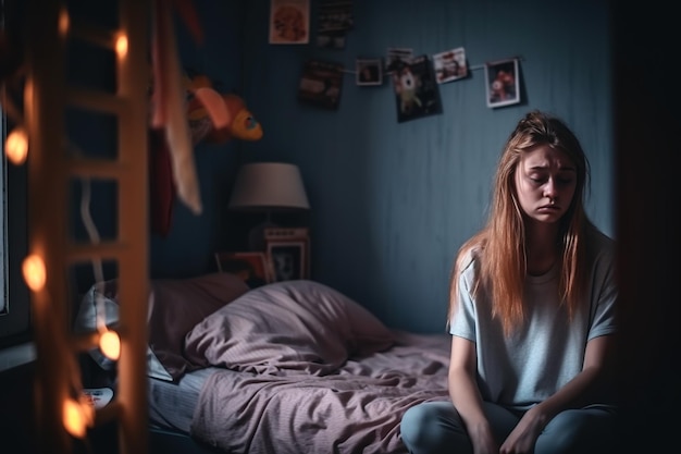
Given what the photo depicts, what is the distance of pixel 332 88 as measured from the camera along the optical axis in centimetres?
239

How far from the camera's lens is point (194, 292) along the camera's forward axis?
5.64ft

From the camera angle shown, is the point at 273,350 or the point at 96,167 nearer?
the point at 96,167

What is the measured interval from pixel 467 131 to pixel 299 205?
28.2 inches

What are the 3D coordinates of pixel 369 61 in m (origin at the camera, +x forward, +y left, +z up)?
(2.35, -0.12, 0.68)

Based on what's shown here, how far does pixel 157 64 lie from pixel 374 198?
1.81 m

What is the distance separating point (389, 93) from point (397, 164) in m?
0.30

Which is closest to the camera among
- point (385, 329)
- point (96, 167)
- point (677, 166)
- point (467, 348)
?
point (677, 166)

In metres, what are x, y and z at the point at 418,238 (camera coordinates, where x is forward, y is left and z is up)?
(2.32, -0.32, -0.05)

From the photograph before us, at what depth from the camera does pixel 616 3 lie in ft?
1.46

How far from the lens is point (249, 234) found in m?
2.26

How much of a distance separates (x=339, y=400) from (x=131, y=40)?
2.80ft

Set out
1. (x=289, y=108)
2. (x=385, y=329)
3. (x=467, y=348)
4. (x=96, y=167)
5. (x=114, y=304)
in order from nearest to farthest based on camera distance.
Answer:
1. (x=96, y=167)
2. (x=467, y=348)
3. (x=114, y=304)
4. (x=385, y=329)
5. (x=289, y=108)

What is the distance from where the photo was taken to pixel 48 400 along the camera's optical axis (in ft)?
1.82

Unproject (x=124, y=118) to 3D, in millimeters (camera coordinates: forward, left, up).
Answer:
(594, 226, 114)

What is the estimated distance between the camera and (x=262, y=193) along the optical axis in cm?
213

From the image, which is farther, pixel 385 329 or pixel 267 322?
pixel 385 329

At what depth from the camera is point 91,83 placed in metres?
1.52

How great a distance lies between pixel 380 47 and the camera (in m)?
2.35

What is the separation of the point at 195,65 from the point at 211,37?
0.71ft

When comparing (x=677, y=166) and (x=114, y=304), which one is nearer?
(x=677, y=166)

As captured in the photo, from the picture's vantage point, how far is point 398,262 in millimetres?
2357

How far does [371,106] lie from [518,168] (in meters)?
1.45
